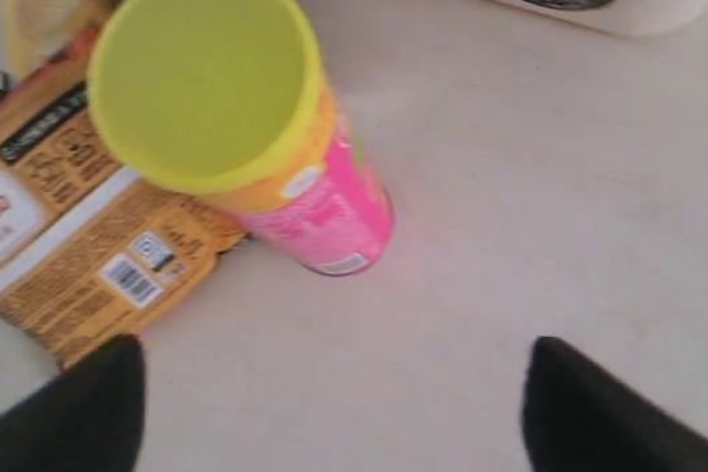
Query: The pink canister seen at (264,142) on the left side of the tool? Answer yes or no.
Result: Yes.
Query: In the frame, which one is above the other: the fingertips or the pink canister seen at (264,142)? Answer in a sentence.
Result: In the frame, the pink canister seen at (264,142) is above the fingertips.
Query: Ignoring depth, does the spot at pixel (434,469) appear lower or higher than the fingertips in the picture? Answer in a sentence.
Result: In the picture, the spot at pixel (434,469) appears lower than the fingertips.
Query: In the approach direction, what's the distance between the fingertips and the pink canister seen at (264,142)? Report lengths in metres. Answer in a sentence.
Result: The forward distance from the fingertips along the gripper's axis to the pink canister seen at (264,142) is 0.08 metres.
